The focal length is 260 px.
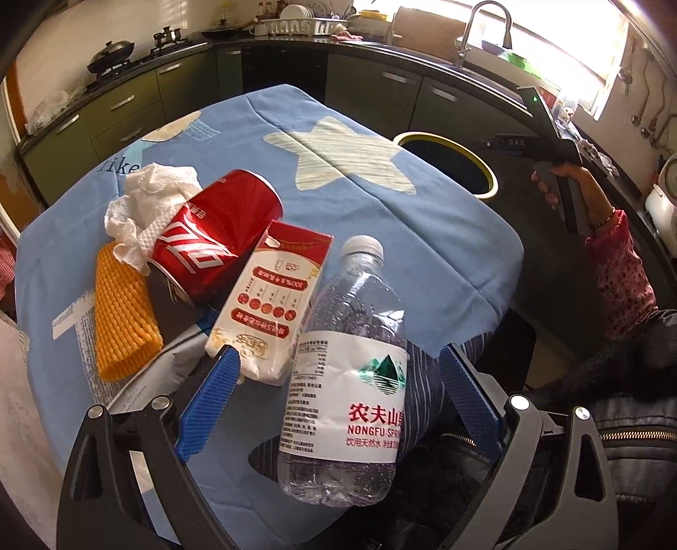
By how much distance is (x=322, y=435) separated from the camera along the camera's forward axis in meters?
0.106

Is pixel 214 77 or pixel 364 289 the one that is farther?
pixel 214 77

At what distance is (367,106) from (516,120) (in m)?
0.552

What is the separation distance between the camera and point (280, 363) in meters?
0.144

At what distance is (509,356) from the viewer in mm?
919

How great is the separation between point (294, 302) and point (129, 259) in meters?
0.140

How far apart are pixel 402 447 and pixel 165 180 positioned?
0.304m

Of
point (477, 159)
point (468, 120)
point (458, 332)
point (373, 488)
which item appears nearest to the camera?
point (373, 488)

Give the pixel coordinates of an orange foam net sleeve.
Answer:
(123, 313)

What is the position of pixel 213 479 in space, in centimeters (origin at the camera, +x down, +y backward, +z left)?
(13.7, -12.4, 8.4)

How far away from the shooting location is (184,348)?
0.150 m

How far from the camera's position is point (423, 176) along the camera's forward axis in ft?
1.051

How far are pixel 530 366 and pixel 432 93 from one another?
118.6 centimetres

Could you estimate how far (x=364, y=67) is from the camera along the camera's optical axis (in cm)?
70.8

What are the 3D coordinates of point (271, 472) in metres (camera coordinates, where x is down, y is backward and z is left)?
(0.128, -0.134, 0.043)

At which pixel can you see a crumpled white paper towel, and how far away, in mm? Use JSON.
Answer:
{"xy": [148, 207], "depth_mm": 188}

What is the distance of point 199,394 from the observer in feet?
0.243

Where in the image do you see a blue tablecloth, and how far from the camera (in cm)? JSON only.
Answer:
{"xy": [381, 212], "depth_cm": 26.9}

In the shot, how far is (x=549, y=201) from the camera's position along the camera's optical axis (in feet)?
0.886

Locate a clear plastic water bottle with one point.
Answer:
(347, 372)

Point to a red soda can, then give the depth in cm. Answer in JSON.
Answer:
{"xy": [212, 237], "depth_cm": 17.2}

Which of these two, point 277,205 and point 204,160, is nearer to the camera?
point 277,205
